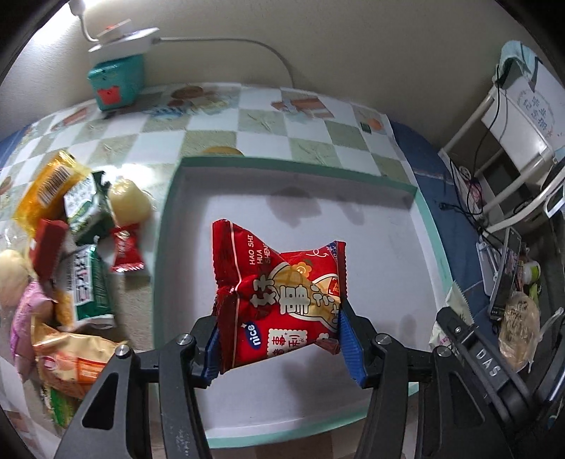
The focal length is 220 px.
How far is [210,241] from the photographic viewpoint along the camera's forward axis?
178 mm

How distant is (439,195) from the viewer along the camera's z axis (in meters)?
0.318

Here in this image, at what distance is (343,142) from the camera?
289 mm

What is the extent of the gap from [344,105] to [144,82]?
372mm

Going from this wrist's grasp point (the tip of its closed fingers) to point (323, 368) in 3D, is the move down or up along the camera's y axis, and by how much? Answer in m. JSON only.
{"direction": "down", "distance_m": 0.069}

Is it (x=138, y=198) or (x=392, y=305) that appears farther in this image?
(x=392, y=305)

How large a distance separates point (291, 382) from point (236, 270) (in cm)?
11.3

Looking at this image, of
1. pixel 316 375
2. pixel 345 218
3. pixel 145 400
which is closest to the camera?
pixel 145 400

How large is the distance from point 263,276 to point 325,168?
6.22 inches

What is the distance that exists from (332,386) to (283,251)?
12.7 cm

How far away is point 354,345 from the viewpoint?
0.253ft

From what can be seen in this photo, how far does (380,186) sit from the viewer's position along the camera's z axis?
240 mm

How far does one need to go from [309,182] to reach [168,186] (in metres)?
0.140

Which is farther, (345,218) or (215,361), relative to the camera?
(345,218)

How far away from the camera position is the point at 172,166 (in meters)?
0.203

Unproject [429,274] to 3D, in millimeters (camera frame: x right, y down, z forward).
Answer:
(189, 41, 229)

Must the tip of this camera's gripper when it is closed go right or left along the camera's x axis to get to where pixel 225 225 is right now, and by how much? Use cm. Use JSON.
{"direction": "left", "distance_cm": 2.6}

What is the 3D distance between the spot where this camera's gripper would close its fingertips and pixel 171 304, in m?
0.085

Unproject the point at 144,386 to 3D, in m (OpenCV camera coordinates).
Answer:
(-0.054, 0.057, 0.059)

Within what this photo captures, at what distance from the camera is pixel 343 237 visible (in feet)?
0.705

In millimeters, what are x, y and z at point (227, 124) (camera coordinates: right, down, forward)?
(-72, -157, 250)

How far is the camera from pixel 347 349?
0.275ft

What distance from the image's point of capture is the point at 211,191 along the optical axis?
0.197 m

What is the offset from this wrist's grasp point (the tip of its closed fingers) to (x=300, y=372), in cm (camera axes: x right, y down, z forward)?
(1.5, 6.8, 2.0)

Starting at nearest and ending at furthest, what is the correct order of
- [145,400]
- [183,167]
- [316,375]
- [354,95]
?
[145,400]
[316,375]
[183,167]
[354,95]

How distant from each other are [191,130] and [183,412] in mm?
282

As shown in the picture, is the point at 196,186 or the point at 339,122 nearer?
the point at 196,186
